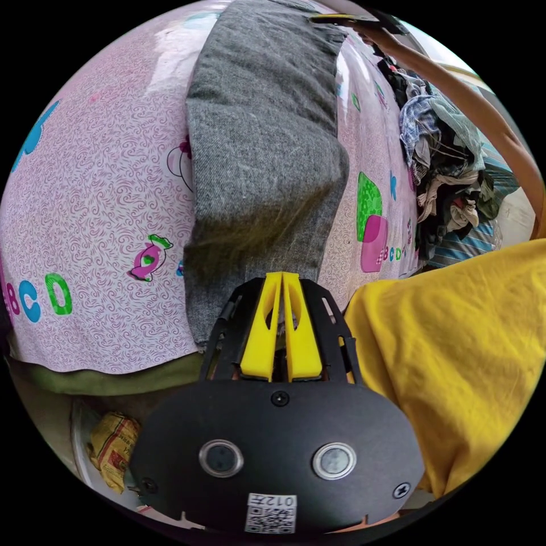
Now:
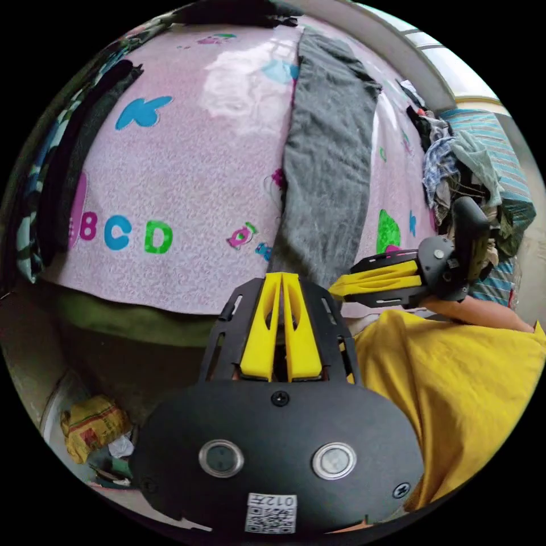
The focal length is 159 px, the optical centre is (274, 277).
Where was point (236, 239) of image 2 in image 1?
[143, 267]
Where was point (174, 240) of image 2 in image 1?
[71, 294]
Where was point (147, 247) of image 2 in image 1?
[56, 309]
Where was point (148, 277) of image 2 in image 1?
[73, 342]
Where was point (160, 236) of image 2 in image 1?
[59, 292]
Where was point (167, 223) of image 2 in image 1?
[59, 274]
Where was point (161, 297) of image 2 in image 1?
[93, 360]
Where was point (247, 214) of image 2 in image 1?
[148, 223]
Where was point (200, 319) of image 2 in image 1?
[143, 370]
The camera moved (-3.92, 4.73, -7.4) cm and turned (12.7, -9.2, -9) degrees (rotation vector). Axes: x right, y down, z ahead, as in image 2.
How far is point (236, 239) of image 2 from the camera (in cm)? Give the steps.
Same point in image 1: (143, 267)
Lens distortion: too large to triangulate
Depth ≈ 18.8 cm
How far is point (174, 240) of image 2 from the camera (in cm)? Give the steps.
Same point in image 1: (71, 294)
Lens distortion: too large to triangulate
Depth ≈ 15.8 cm
